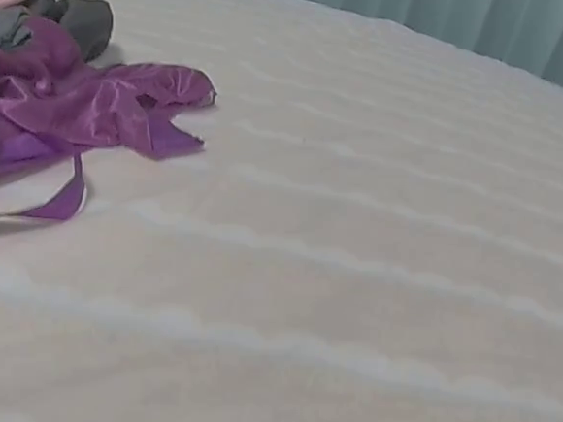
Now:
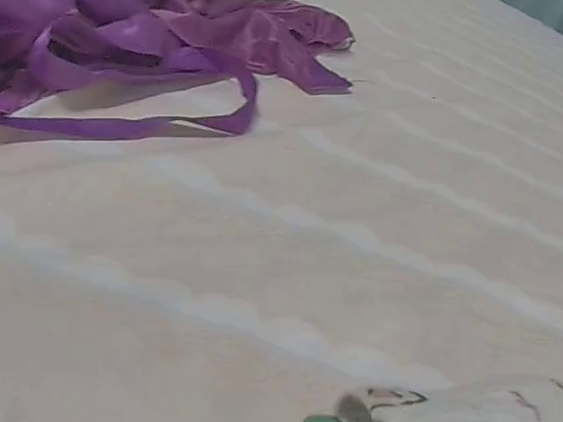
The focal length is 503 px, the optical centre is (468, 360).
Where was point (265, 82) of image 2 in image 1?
[102, 157]
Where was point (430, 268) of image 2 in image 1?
[259, 341]
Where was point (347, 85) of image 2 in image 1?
[198, 144]
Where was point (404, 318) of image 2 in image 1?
[215, 412]
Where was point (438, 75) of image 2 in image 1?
[314, 114]
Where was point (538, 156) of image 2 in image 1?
[422, 184]
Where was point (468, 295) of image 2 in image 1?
[304, 367]
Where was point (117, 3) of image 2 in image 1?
out of view
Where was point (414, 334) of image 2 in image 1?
out of view
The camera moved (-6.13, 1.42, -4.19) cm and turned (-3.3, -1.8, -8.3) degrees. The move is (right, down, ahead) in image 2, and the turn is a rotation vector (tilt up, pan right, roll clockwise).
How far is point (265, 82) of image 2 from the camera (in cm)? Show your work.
Match in image 1: (102, 157)
Lens distortion: too large to triangulate
Estimated depth ≈ 30.8 cm
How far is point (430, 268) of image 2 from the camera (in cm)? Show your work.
Match in image 1: (259, 341)
Lens distortion: too large to triangulate
Estimated depth ≈ 25.1 cm
